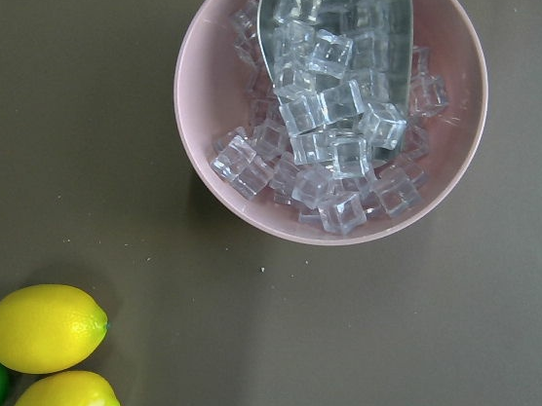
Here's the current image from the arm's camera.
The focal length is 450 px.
Can you tell if the point at (195,328) is more than 30 in away from the camera? Yes or no?
Answer:
No
Can you tell if the point at (328,108) is more than 20 in away from the camera? Yes or no?
Answer:
No
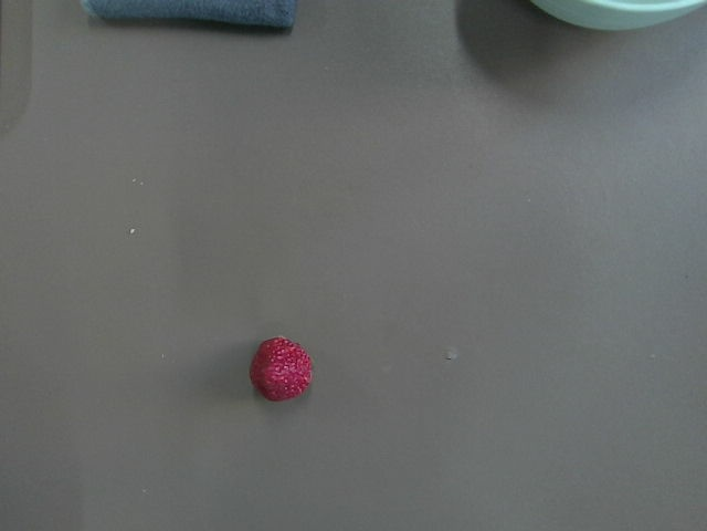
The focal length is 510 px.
Can you tell if the point at (653,328) is more than 20 in away from the camera? Yes or no?
Answer:
No
Can you tell if the point at (662,217) is more than 5 in away from the camera? Yes or no?
Answer:
Yes
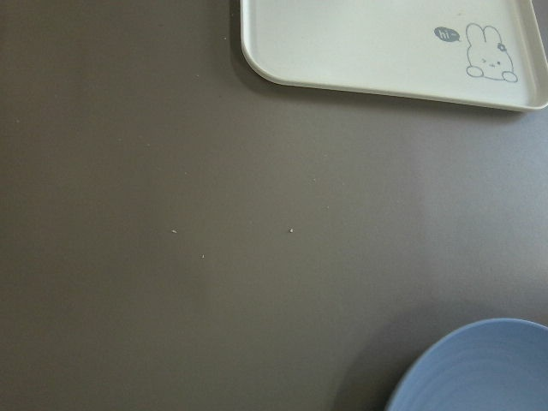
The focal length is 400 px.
Can you tell if the point at (529,94) is more than 9.6 in away from the camera? Yes or no?
Answer:
Yes
Can you tell if the point at (395,241) is more than 6 in away from the camera? Yes or no?
Answer:
Yes
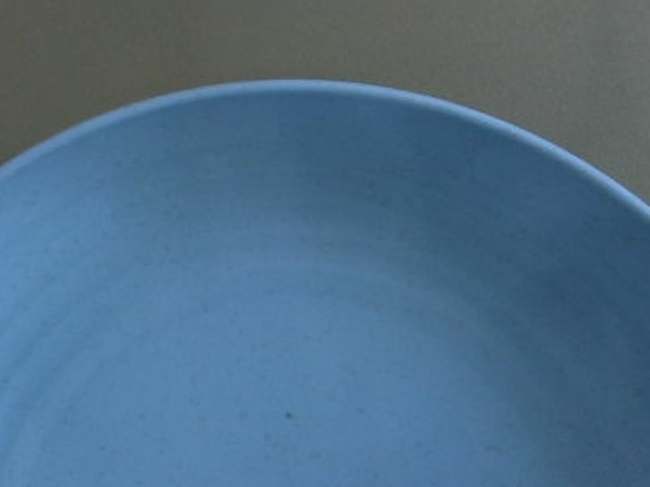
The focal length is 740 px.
Can you tell if the point at (129,171) is more than 4.2 in away from the camera? Yes or no?
Answer:
Yes
Can you tell if the point at (113,191) is more than 3 in away from the camera? Yes or no?
Answer:
Yes
